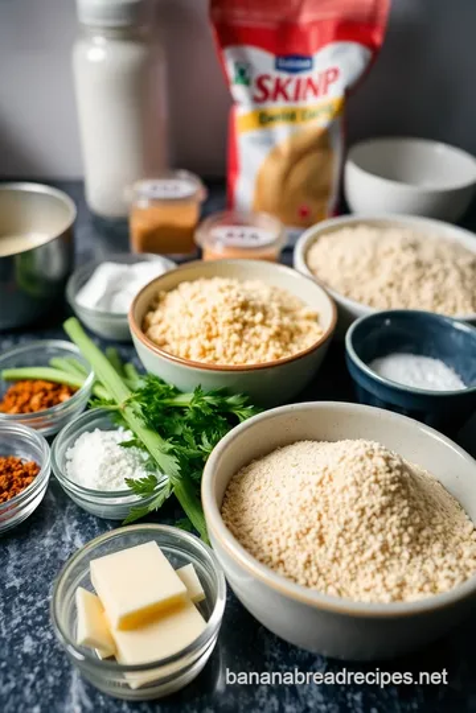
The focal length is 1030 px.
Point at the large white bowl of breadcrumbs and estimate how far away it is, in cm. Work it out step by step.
Pixel: (233, 329)
Edge pixels: (130, 321), (331, 334)
Size in pixels = sqrt((331 - 130)^2 + (334 - 321)^2) = 201 px
Actual size ≈ 13.2 cm
Depth = focal length * actual size / size in pixels = 1030 * 13.2 / 201 = 67.6 cm
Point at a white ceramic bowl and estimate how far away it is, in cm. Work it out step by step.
Pixel: (238, 376)
Edge pixels: (130, 326), (328, 339)
Size in pixels = sqrt((328 - 130)^2 + (339 - 326)^2) = 198 px
Actual size ≈ 12.7 cm
Depth = focal length * actual size / size in pixels = 1030 * 12.7 / 198 = 66.1 cm
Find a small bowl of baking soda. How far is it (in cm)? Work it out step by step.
Pixel: (99, 465)
Edge pixels: (76, 419), (124, 518)
Size in pixels = sqrt((124 - 76)^2 + (518 - 419)^2) = 110 px
Actual size ≈ 6.8 cm
Depth = focal length * actual size / size in pixels = 1030 * 6.8 / 110 = 63.7 cm
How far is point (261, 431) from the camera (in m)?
0.60
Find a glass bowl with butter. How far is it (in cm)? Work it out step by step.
Pixel: (139, 610)
Edge pixels: (89, 681), (193, 535)
Size in pixels = sqrt((193 - 89)^2 + (681 - 535)^2) = 179 px
Actual size ≈ 9.5 cm
Depth = focal length * actual size / size in pixels = 1030 * 9.5 / 179 = 54.7 cm
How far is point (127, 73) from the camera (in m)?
0.79
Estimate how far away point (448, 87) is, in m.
0.89
